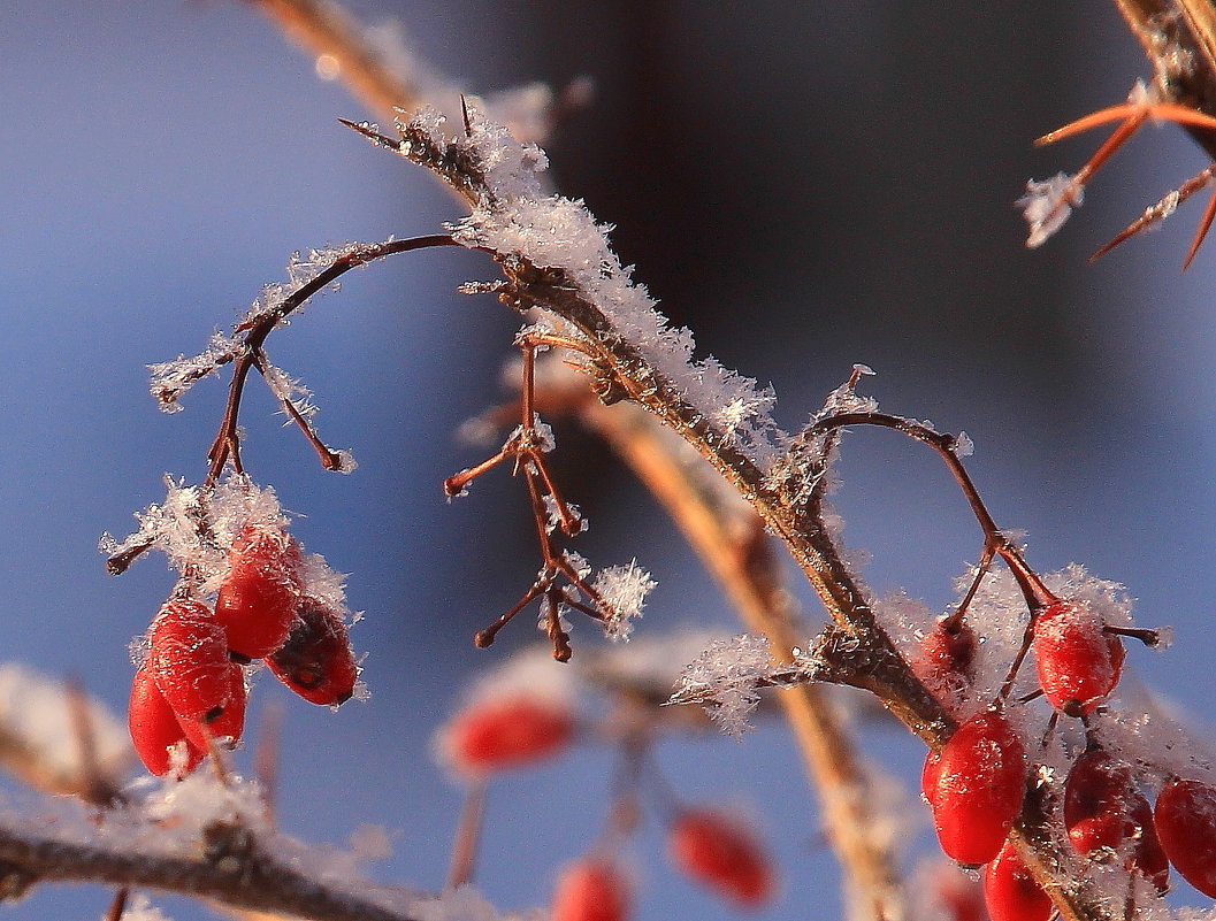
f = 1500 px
the cluster of red berry at pixel (229, 644) distance from viewpoint = 10.2 cm
the spot at (176, 652) camera distance = 9.8 cm
the red fruit with frost at pixel (977, 788) ↔ the cluster of red berry at pixel (229, 644) distance = 5.0 cm
lens-to-red fruit with frost at pixel (977, 788) distance = 9.2 cm
the spot at (1095, 680) depth (from camera) = 9.7 cm
